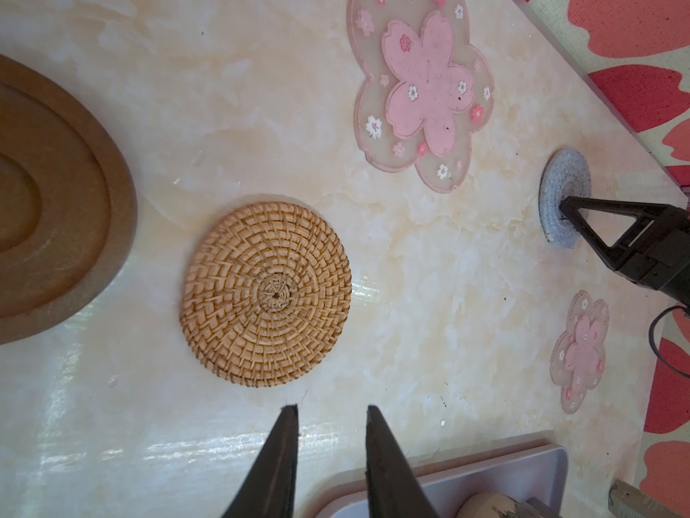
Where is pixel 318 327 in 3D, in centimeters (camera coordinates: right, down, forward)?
(-1.8, 4.3, 19.5)

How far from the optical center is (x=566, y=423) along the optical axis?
41.4 cm

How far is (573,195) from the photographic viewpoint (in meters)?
0.352

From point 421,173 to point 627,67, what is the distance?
0.366 metres

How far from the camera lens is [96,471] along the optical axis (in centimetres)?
14.4

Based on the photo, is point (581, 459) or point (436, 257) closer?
point (436, 257)

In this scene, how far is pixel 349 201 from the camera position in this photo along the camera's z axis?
0.205 metres

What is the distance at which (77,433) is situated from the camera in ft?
0.453

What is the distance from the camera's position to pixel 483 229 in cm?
28.4

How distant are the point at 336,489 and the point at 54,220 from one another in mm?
239

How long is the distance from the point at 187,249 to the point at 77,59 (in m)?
0.093

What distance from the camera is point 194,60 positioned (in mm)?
147

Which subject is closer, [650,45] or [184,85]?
[184,85]

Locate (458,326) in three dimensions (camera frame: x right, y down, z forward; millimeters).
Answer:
(105, 59, 278)

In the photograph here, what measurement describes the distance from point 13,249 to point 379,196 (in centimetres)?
19.8

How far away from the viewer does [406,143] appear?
0.223m

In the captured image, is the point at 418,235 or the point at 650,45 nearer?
the point at 418,235

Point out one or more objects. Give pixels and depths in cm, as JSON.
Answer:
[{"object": "rattan coaster", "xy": [265, 293], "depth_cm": 17.5}]
